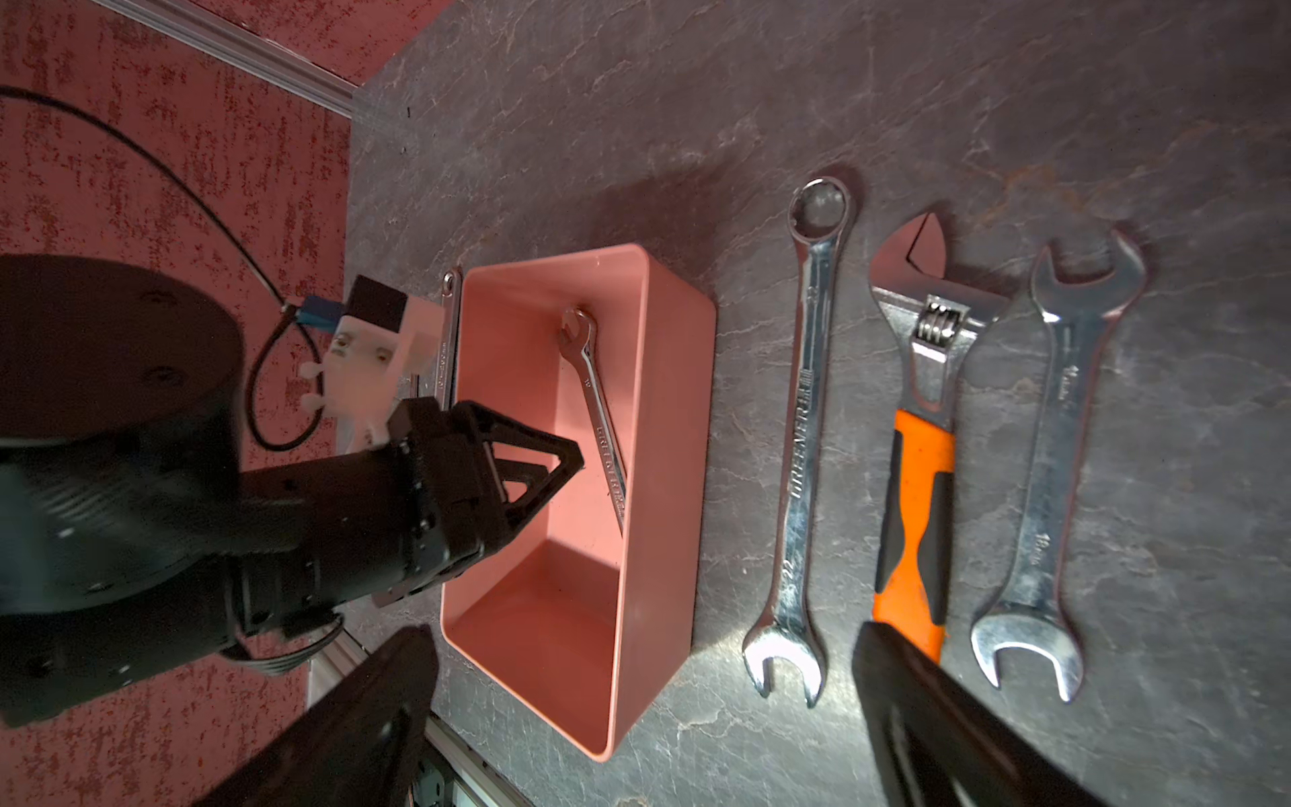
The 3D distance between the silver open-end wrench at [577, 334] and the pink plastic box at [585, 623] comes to 199 mm.
